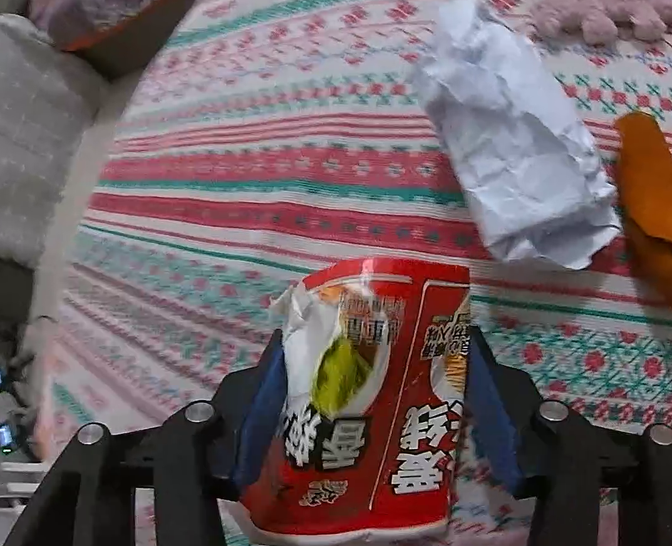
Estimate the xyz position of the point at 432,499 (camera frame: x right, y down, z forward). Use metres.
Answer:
(0.027, 0.069, 0.100)

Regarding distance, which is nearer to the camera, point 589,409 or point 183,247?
point 589,409

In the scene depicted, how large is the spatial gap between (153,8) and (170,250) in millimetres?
699

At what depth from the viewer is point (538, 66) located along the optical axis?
9.2cm

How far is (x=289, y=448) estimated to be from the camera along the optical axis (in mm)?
94

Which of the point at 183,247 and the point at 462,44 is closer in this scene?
the point at 462,44

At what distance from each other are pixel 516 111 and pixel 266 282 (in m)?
0.124

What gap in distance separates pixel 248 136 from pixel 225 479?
178 millimetres

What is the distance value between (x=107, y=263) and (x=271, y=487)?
0.217m

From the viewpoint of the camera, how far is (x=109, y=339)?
0.223 metres

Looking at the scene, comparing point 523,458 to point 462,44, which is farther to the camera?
point 462,44

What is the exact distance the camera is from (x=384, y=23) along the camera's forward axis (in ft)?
0.578

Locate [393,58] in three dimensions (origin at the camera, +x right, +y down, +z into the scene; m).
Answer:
(0.026, -0.105, 0.168)

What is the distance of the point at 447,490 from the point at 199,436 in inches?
2.94

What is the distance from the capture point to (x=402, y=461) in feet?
0.327

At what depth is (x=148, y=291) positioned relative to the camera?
8.31 inches

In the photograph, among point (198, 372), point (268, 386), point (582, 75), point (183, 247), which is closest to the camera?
point (268, 386)

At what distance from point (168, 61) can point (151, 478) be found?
1.067 feet

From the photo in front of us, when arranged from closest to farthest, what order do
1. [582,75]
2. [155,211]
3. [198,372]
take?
[582,75], [198,372], [155,211]

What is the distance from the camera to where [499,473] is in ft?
0.238

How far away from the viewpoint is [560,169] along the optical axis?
0.088 metres

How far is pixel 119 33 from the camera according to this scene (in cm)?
71.9

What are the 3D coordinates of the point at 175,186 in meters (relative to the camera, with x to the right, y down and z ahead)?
(-0.101, -0.052, 0.222)
